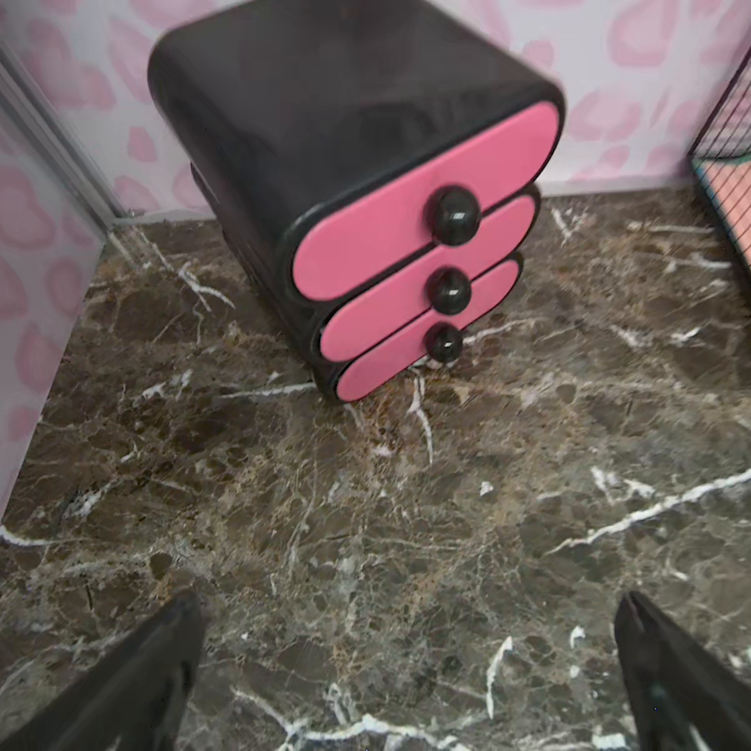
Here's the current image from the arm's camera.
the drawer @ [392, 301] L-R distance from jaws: 1 centimeter left
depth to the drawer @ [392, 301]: 27 centimeters
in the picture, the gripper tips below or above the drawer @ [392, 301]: below
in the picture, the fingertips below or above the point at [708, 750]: above
